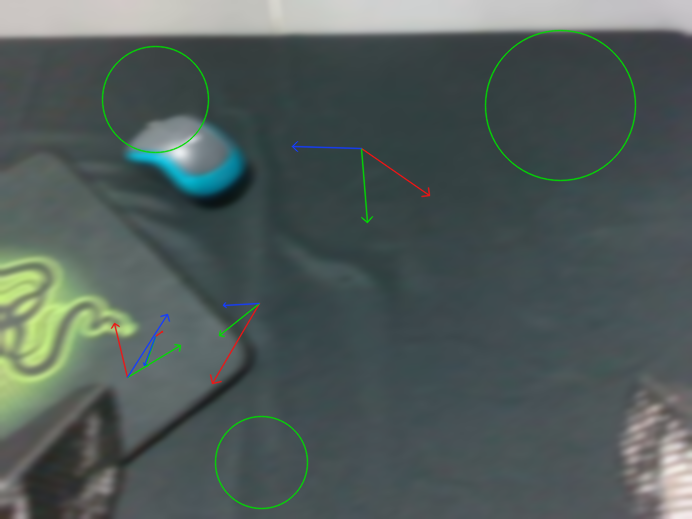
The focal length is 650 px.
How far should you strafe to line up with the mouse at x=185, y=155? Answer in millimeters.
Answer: left by 115 mm
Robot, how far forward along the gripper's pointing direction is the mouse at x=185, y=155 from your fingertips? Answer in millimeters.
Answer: about 360 mm
